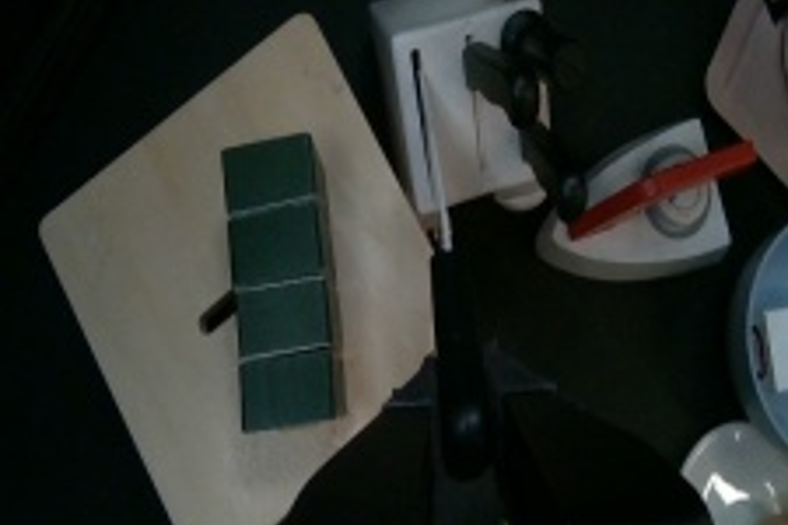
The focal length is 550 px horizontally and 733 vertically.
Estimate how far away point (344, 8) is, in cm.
37.1
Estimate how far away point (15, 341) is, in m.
0.347
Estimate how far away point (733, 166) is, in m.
0.300
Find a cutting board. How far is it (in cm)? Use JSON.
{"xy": [155, 229], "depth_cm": 24.8}
